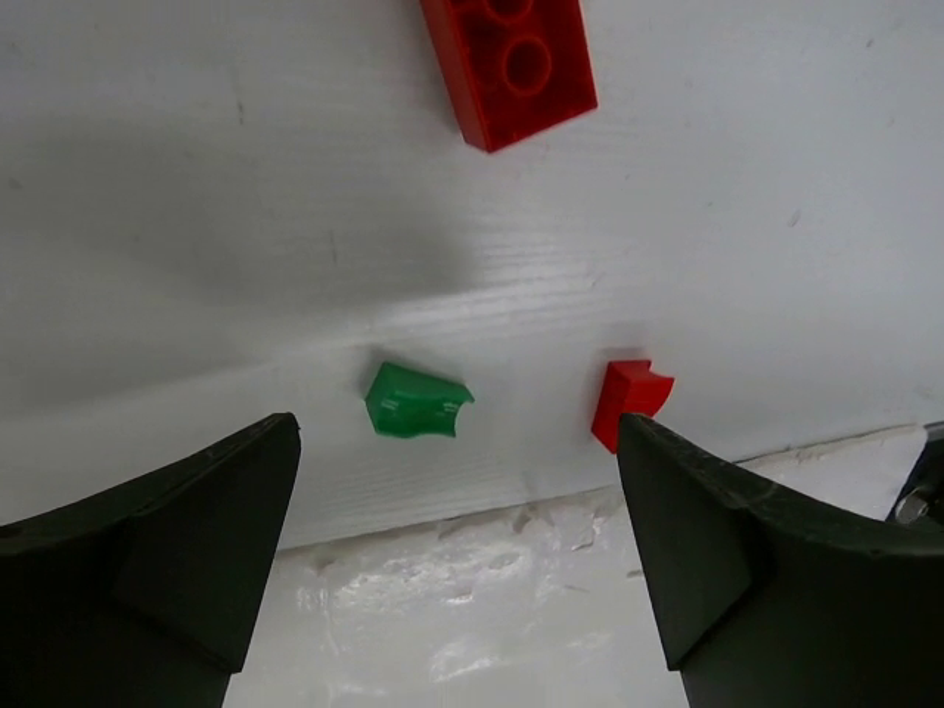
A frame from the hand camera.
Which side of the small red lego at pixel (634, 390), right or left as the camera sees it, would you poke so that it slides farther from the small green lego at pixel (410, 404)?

Left

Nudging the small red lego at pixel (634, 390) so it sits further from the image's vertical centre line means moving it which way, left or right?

Right

